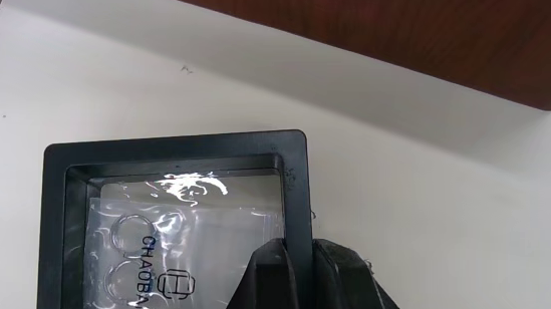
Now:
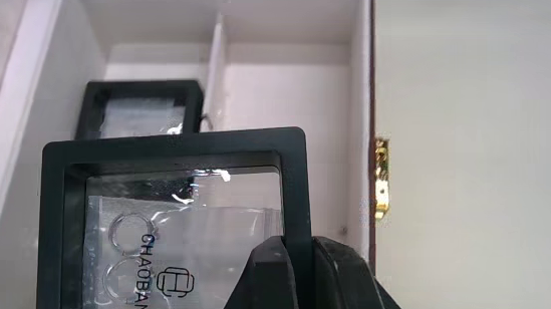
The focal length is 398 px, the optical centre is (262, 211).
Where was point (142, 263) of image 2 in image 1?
moved
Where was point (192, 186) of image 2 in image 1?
moved
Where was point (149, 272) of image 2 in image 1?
moved
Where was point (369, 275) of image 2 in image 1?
on the gripper
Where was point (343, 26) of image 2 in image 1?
out of view
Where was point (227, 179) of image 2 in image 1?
moved
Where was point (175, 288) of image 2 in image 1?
moved
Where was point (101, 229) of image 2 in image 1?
moved
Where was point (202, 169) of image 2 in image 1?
moved
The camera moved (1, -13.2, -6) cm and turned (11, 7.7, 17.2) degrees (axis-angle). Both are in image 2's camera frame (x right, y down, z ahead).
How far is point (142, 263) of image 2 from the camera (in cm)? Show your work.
In image 1: it moved, so can't triangulate
Depth by eye: about 10.5 cm
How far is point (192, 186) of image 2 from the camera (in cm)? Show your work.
In image 1: it moved, so can't triangulate
Depth by eye: about 10.9 cm
